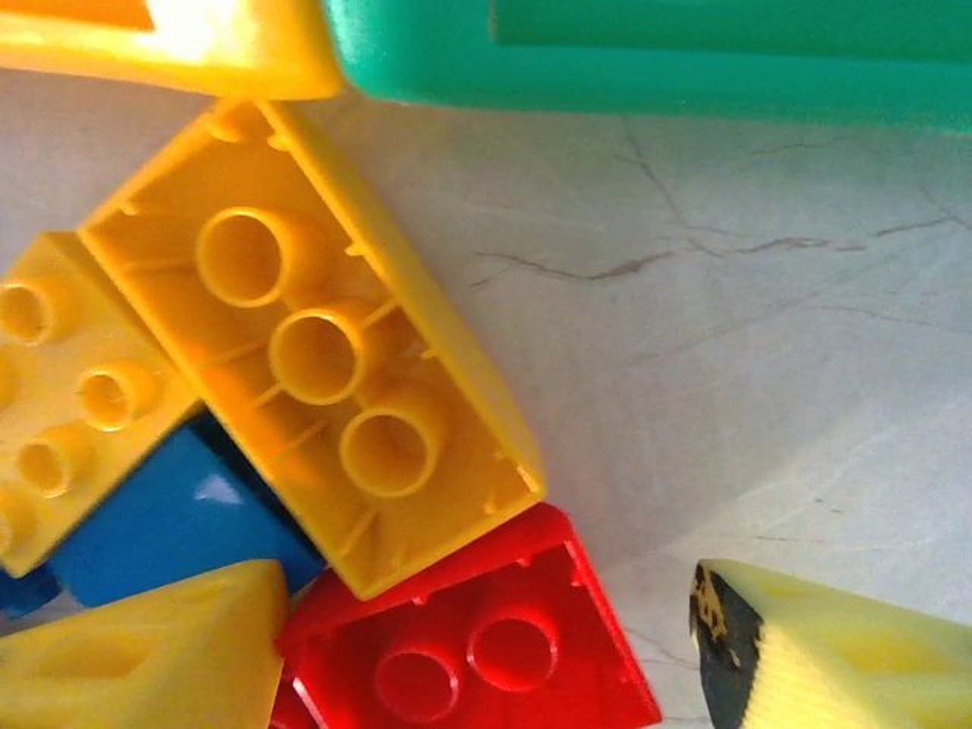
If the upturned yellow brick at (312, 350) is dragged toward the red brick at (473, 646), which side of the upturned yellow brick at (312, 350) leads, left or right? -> right
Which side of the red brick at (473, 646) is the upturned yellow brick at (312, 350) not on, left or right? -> right
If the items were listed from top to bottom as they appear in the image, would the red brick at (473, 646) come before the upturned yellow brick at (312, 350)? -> no
